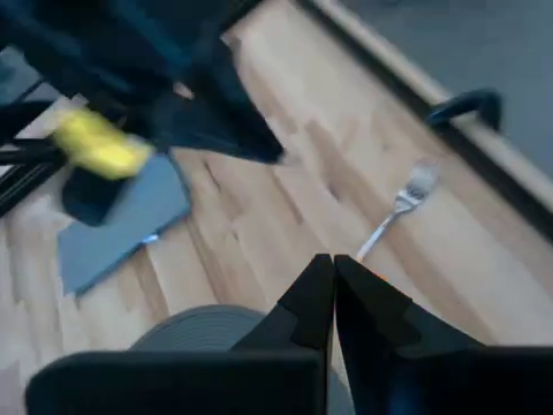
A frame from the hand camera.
From the camera, how far is the spot at pixel [90, 100]? Round it.
21 cm.
Is the separation between the spot at pixel [460, 175] and the camera under 94 cm? True or false?
True.
How far is the spot at pixel [472, 160] located from the spot at pixel [316, 34]? Round it.
32 cm.
Tell me if the spot at pixel [316, 34] is nearer to the camera than 24 cm. True or false?
False.
Give me the depth of the spot at pixel [419, 269]. Round it.
39 cm.
How far off is the spot at pixel [472, 160] from whoever took this picture? Round it.
40 cm.
how far the spot at pixel [90, 100] from the spot at pixel [381, 284]
Round it.
19 cm.
